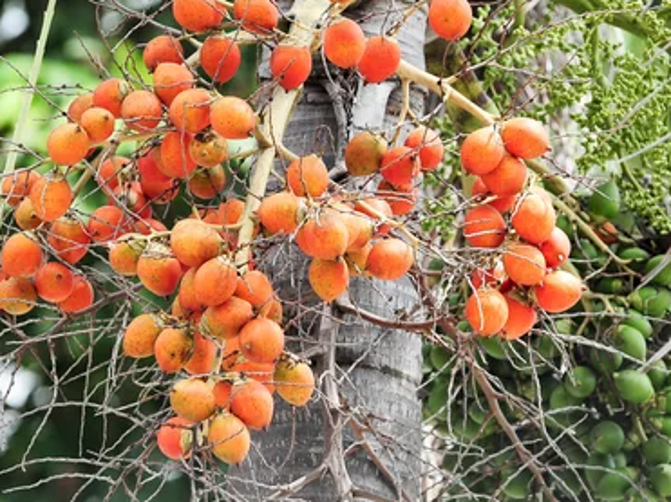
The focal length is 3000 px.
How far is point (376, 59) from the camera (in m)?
2.703
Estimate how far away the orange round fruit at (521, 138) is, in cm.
266.5
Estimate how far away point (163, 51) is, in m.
2.725
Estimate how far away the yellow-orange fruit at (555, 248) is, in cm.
269.3
